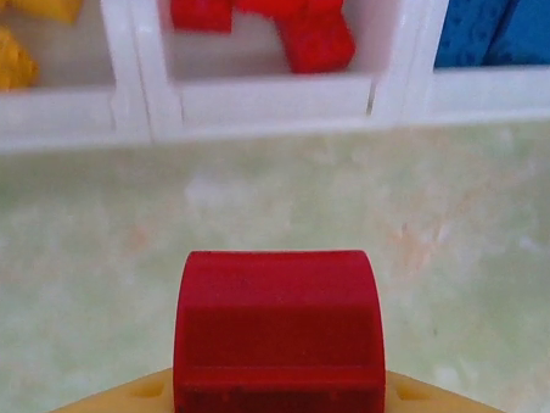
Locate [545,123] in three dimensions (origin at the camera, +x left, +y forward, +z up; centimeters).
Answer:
(-16.0, 28.2, 4.9)

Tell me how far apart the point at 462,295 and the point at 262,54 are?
173 millimetres

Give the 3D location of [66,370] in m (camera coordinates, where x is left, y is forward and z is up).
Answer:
(0.103, 0.233, -0.081)

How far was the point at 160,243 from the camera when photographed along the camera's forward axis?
249 mm

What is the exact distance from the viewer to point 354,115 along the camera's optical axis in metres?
0.234

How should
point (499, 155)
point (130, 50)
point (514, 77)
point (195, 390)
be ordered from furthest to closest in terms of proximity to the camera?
1. point (499, 155)
2. point (514, 77)
3. point (130, 50)
4. point (195, 390)

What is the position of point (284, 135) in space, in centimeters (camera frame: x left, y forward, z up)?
(-0.5, 26.5, 3.9)

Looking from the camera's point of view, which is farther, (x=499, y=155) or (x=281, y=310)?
(x=499, y=155)

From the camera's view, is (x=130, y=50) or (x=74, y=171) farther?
(x=74, y=171)

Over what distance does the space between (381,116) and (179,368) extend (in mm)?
192

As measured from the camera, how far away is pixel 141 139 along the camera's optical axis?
0.744ft

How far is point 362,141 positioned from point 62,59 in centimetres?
17.0

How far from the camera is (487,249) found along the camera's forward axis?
0.870 ft

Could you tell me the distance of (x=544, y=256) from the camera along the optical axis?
26.8 centimetres

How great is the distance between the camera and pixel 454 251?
0.864 feet

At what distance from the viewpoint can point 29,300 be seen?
0.779 feet

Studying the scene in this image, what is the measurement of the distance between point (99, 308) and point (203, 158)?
94 millimetres

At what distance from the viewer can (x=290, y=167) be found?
10.33 inches

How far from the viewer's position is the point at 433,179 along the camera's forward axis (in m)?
0.269

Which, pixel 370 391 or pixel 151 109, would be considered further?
pixel 151 109

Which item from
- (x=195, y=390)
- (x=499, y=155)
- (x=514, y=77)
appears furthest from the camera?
(x=499, y=155)

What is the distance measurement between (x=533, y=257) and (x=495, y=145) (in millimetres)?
67

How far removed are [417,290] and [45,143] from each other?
20.1 centimetres
